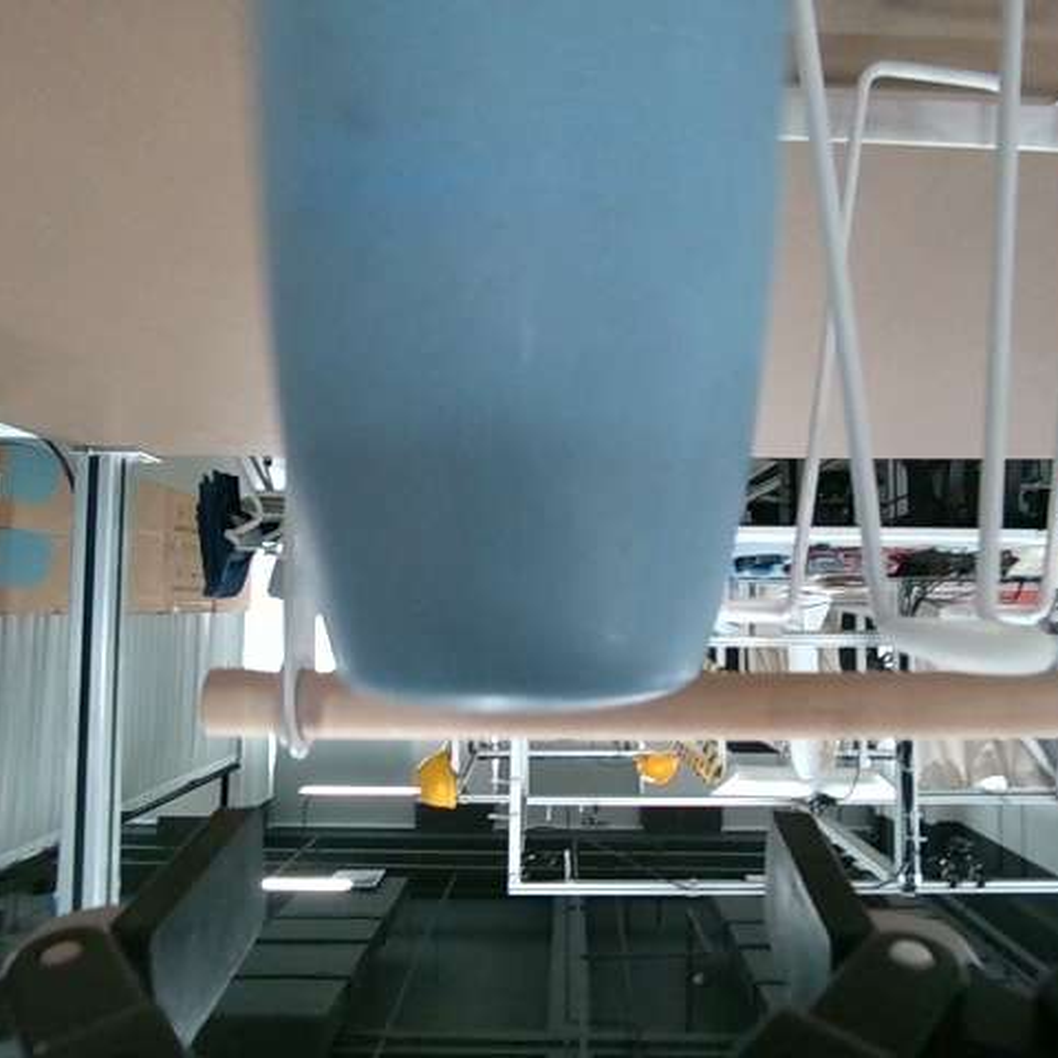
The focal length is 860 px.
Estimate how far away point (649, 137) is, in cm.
11.6
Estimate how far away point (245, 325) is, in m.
0.460
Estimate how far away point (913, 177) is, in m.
0.300
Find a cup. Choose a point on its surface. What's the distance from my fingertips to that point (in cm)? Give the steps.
Where the fingertips would meet: pixel (515, 861), depth ≈ 16.4 cm
Cup: pixel (519, 331), depth ≈ 11.5 cm
Ahead = object depth − fingertip depth = 11.5 − 16.4 = -4.9 cm
Right of the fingertips ≈ 0.4 cm
Down from the fingertips ≈ -9.0 cm
Total distance = √(ahead² + right² + down²) = √((-4.9)² + 0.4² + (-9.0)²) = 10.3 cm
